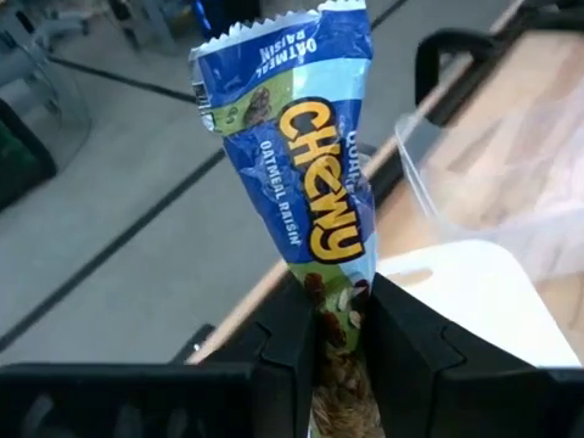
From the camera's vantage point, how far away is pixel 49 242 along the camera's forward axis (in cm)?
188.1

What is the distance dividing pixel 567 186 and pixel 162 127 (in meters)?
2.312

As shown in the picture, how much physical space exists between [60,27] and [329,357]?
168.45 inches

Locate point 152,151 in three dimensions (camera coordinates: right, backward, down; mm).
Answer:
(-765, -2197, -372)

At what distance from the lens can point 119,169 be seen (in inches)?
84.96

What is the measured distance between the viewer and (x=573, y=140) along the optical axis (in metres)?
0.365

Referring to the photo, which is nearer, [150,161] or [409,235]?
[409,235]

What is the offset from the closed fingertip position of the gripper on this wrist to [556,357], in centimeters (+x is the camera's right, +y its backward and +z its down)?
(11.3, -7.3, 4.6)

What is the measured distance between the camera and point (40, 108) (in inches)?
116.03

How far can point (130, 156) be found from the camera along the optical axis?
221.8 cm

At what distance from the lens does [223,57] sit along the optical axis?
7.8 cm

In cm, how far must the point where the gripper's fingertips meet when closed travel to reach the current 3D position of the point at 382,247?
24.1

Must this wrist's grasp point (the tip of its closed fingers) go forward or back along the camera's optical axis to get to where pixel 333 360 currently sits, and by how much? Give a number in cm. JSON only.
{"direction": "back", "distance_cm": 2.2}

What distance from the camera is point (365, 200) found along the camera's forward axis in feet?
0.270

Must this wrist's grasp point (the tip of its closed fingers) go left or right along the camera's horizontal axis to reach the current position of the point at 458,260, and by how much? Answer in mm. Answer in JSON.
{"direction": "right", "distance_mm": 84}

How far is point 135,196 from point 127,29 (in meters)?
2.173

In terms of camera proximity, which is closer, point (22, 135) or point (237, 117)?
point (237, 117)

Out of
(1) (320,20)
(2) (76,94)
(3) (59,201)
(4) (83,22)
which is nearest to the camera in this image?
(1) (320,20)

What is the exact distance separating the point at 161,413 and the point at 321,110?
59 mm

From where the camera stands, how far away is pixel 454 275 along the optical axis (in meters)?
0.230

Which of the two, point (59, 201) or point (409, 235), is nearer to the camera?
point (409, 235)

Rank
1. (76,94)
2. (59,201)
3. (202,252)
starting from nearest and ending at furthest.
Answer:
(202,252) → (59,201) → (76,94)

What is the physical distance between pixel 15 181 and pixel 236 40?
2567 millimetres

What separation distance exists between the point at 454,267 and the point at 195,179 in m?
1.791

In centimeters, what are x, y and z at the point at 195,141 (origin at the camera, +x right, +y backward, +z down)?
(-51.8, -214.2, -41.5)

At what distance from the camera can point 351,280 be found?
83mm

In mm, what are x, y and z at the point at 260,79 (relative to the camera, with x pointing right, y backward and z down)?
(-6, -77, -27)
